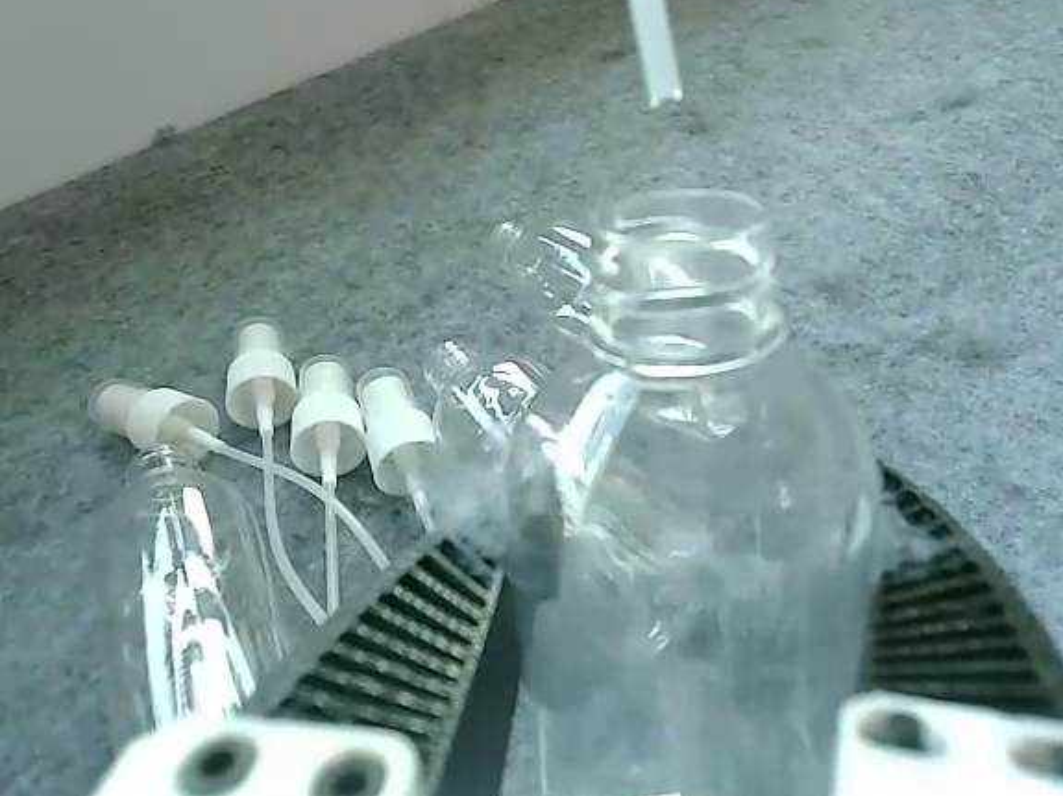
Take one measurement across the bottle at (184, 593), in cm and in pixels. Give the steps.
True size ≈ 4.6 cm
Edges: (114, 595), (273, 591)
Apparent size = √((273 - 114)² + (595 - 591)²) = 159 px
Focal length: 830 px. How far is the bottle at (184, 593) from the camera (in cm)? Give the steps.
Distance from the camera = focal length × true size / apparent size = 830 × 4.6 / 159 = 24.0 cm
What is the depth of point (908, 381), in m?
0.279
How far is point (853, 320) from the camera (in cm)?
30.2
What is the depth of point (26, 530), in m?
0.258
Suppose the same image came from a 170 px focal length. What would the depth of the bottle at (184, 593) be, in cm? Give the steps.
Distance from the camera = focal length × true size / apparent size = 170 × 4.6 / 159 = 4.9 cm
